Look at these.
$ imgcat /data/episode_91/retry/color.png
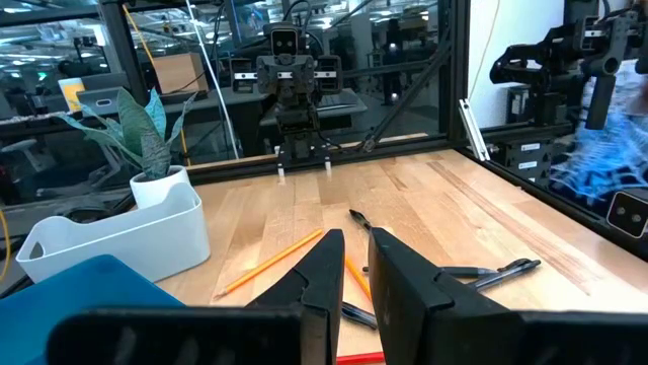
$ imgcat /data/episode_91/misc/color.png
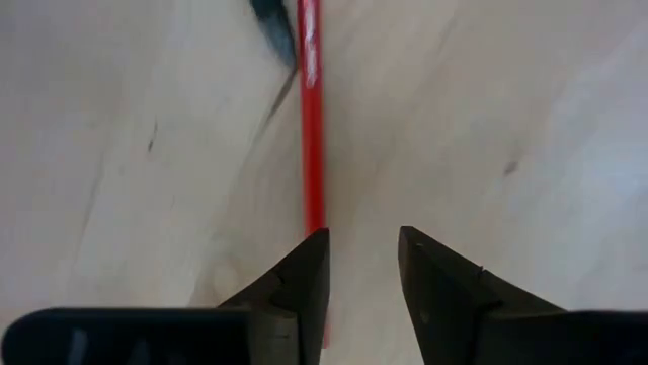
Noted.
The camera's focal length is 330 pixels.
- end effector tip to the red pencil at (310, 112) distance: 4.7 centimeters
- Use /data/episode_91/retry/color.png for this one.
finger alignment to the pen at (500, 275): 16.9 centimeters to the right and 14.7 centimeters down
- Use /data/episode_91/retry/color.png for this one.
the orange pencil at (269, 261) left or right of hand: left
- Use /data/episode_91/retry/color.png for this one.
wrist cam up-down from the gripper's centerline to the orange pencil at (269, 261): 18.0 centimeters down
